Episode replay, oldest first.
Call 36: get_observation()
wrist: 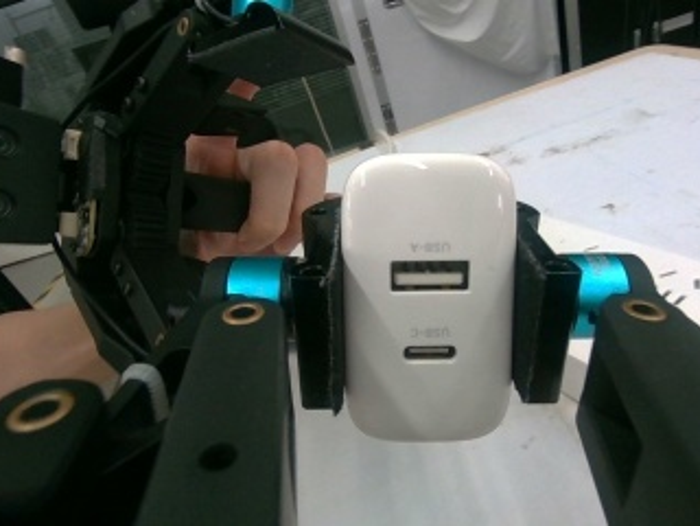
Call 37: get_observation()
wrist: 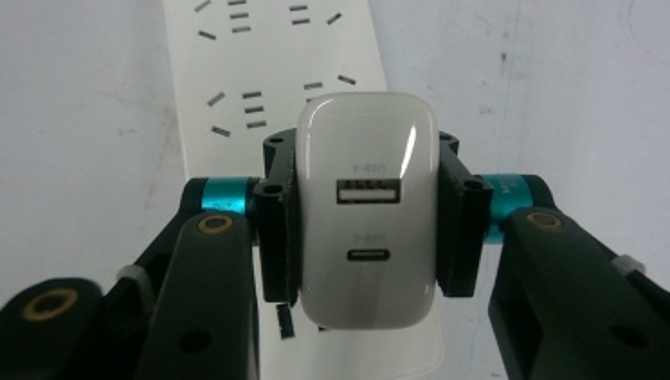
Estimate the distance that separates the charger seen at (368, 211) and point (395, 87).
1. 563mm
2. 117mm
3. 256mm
2

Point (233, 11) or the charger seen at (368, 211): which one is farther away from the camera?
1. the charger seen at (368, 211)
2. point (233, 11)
2

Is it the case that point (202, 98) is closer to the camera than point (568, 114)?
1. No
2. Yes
2

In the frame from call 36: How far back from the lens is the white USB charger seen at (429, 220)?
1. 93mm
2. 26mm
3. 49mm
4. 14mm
1

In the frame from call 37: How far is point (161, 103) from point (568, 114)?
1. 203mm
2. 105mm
1

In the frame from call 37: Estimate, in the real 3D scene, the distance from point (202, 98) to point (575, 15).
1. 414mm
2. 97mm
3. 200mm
3

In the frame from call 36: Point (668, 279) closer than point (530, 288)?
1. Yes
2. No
2

